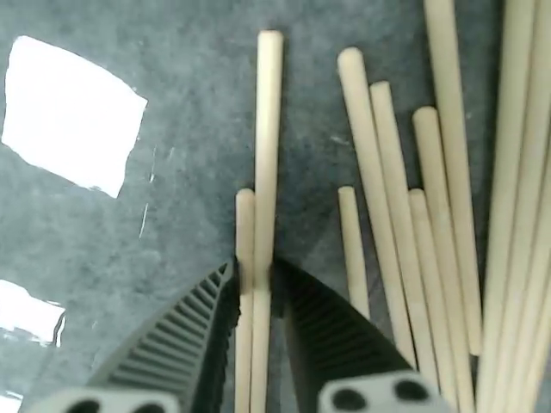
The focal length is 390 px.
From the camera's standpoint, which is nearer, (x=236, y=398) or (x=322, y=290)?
(x=322, y=290)

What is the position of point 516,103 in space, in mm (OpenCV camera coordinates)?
(60, -26, 97)

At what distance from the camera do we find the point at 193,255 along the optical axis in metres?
0.12

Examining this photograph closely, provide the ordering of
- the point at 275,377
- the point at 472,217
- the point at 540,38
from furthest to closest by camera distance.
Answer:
the point at 275,377
the point at 472,217
the point at 540,38

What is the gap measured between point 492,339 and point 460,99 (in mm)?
85

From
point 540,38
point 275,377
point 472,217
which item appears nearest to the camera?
point 540,38

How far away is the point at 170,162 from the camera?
0.11 meters

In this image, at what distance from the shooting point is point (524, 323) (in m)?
0.13

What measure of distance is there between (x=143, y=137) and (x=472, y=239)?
9.7cm

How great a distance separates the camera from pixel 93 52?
94 mm

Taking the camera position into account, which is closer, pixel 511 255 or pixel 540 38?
pixel 540 38

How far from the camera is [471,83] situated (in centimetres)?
9.7

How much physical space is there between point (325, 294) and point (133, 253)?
0.06 meters

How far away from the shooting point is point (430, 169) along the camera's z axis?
0.340 ft

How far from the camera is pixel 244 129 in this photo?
102 millimetres

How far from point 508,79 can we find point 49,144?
118 mm

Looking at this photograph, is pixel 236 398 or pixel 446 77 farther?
pixel 236 398

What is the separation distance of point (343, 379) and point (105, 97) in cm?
8.6

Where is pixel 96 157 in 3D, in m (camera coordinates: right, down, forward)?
(-0.048, -0.013, 0.106)

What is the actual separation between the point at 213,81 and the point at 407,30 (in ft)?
0.16

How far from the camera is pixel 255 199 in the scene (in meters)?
0.11

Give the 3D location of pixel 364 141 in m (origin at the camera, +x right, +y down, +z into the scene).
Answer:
(0.023, -0.017, 0.100)

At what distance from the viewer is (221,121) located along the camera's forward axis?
0.10 metres
